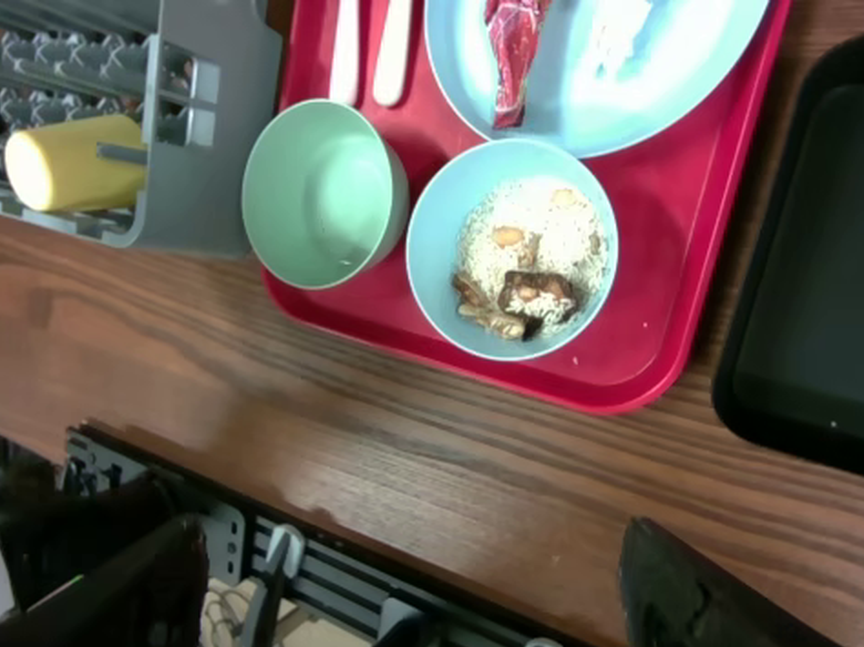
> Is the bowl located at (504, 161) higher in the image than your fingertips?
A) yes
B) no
A
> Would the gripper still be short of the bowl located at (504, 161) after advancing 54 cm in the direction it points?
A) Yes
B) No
B
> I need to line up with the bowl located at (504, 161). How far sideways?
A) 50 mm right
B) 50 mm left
A
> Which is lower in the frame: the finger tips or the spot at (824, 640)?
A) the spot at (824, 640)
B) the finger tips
A
